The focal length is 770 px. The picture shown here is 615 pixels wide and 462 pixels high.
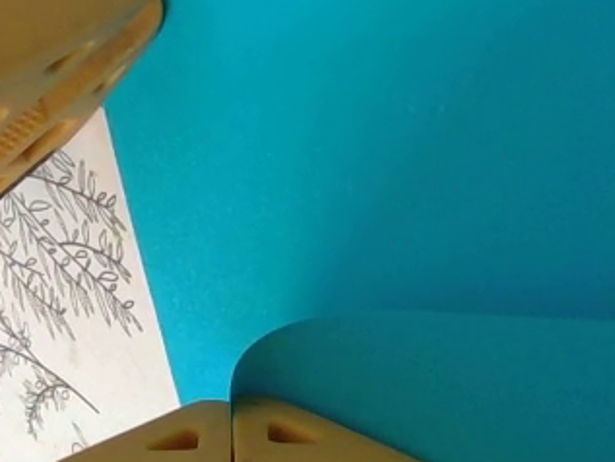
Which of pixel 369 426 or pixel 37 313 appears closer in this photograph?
pixel 369 426

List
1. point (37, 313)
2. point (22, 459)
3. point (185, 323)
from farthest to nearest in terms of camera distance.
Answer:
point (22, 459) → point (37, 313) → point (185, 323)

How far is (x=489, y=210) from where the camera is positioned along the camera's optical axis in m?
0.073

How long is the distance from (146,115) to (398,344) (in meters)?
0.050

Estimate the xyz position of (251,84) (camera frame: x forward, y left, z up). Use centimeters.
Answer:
(9.0, 0.7, 1.7)

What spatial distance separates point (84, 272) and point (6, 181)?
0.028 meters

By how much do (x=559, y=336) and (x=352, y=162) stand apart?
0.088ft

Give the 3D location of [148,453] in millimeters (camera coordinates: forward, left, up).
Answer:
(77, 16, -22)

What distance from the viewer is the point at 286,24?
8.3 centimetres

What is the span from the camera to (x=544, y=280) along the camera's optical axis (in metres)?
0.071

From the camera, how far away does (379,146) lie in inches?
3.12

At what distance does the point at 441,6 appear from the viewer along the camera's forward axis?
6.9cm

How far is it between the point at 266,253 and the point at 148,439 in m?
0.028

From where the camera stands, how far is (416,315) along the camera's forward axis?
80mm

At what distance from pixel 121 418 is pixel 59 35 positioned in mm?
90

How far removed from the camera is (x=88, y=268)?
0.443 feet

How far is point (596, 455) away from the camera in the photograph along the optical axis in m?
0.069

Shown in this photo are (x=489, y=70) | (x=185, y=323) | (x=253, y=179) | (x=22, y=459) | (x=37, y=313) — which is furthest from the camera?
(x=22, y=459)

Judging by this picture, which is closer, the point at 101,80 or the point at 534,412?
the point at 534,412

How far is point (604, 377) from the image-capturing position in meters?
0.068

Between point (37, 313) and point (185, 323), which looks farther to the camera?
point (37, 313)

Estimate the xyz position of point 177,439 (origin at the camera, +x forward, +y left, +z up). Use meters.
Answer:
(0.083, 0.014, -0.022)

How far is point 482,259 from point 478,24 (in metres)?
0.022
